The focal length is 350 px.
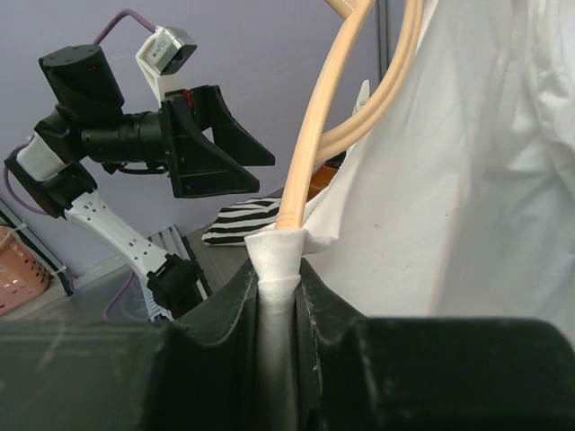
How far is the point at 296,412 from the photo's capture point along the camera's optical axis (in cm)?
9.5

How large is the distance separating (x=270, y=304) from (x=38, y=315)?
0.961m

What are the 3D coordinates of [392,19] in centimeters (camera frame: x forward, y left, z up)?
(91.4, -28.6, 52.4)

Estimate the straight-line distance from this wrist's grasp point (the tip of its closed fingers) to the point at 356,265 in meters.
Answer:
0.042

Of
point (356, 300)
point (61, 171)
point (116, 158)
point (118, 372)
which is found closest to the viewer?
point (118, 372)

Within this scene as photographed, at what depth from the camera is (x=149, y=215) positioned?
3.090 ft

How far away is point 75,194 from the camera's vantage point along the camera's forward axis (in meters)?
0.584

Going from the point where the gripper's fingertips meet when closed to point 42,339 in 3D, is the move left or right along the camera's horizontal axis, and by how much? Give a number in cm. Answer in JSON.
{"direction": "left", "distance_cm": 2.0}

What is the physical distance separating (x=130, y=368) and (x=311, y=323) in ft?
0.161

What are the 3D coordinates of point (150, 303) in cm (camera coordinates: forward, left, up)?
(79.0, 29.7, -18.7)

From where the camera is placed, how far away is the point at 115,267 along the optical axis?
0.909 m

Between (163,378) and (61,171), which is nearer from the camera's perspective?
(163,378)

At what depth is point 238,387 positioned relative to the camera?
0.212ft

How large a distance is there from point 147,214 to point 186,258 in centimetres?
17.7

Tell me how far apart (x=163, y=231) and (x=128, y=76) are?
0.411m

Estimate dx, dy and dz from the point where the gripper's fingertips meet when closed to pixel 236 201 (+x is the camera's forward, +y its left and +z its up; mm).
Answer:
(882, 132, 71)

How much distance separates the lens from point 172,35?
1.112 ft

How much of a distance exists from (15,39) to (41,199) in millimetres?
326

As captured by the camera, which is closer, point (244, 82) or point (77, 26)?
point (77, 26)

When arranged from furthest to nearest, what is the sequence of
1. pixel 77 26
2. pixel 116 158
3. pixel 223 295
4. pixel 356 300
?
1. pixel 77 26
2. pixel 116 158
3. pixel 356 300
4. pixel 223 295

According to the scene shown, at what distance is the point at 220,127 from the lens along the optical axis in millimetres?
436

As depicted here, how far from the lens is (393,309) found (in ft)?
0.572

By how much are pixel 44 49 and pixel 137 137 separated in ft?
1.558

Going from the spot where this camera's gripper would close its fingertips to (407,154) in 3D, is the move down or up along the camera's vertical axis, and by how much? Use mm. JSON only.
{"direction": "up", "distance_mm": 51}

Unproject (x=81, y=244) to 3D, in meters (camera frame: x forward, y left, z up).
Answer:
(0.881, 0.507, -0.063)

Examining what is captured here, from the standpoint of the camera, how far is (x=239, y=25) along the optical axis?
79.2 centimetres

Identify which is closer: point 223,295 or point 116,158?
point 223,295
